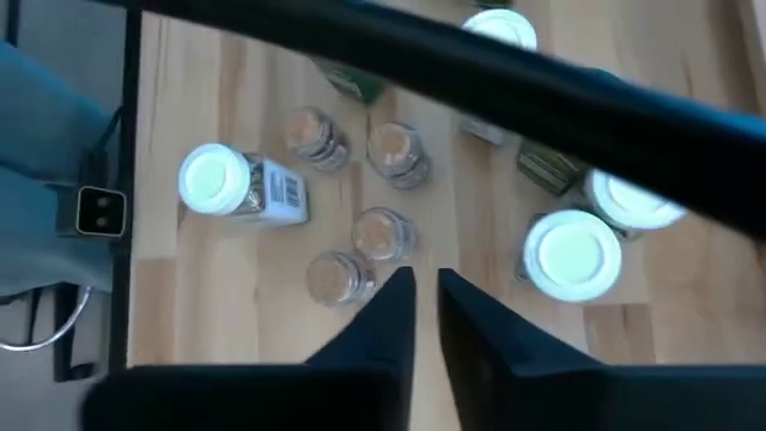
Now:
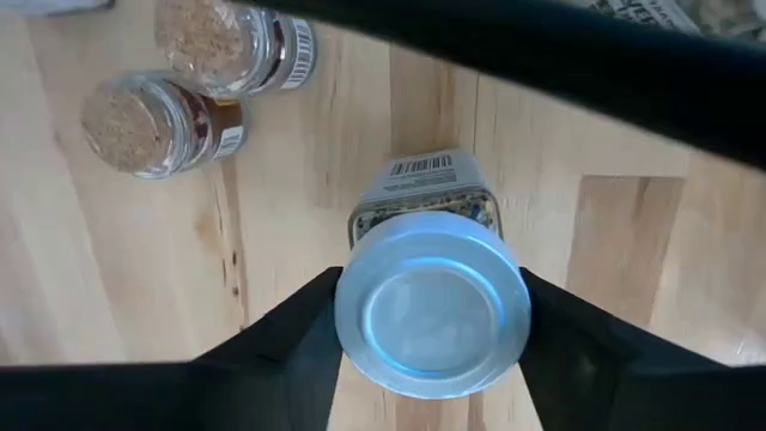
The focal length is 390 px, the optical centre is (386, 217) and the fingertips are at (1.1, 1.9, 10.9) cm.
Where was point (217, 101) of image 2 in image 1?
[365, 267]
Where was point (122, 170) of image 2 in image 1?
[319, 303]
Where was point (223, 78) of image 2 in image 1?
[382, 252]
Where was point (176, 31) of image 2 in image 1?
[363, 232]
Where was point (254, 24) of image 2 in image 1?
[398, 230]
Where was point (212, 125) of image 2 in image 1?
[363, 279]
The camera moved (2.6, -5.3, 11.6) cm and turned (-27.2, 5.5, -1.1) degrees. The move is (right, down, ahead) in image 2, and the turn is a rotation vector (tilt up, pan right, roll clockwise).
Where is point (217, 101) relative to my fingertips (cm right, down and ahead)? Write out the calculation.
Same point in image 1: (365, 267)
Lens distortion: small
Without the rotation = (365, 267) rotated by (27.2, -5.5, 1.1) degrees = (325, 74)
Shift in x = 325 - 217 = 108 px
Pixels from centre = 325 - 386 = -61 px
Depth = (focal length · move right - pixels from centre · move ahead) / shift = (390 · 2.6 - (-61) · 11.6) / 108 = (1014 - (-707.6)) / 108 = 1721.6 / 108 = 15.9 cm
Right of the camera = (x - centre x) · depth / focal length = (217 - 386) · 15.9 / 390 = -6.9 cm
Down from the camera = (y - centre y) · depth / focal length = (101 - 217) · 15.9 / 390 = -4.7 cm
Offset = (right, down, depth) - fingertips = (-6.9, -4.7, 15.9) - (1.1, 1.9, 10.9) = (-8.0, -6.6, 5.0) cm
Is that point where the fingertips would close? no
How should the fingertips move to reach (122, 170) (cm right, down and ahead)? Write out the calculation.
Same point in image 1: (319, 303)
Lens distortion: small
Without the rotation = (319, 303) rotated by (27.2, -5.5, 1.1) degrees = (278, 112)
Shift in x = 278 - 122 = 156 px
Pixels from centre = 278 - 386 = -108 px
Depth = (focal length · move right - pixels from centre · move ahead) / shift = (390 · 2.6 - (-108) · 11.6) / 156 = (1014 - (-1252.8)) / 156 = 2266.8 / 156 = 14.5 cm
Right of the camera ≈ -10.0 cm
Down from the camera ≈ -1.8 cm
Offset = (right, down, depth) - fingertips = (-10.0, -1.8, 14.5) - (1.1, 1.9, 10.9) = (-11.1, -3.7, 3.6) cm
Is that point where the fingertips would close? no
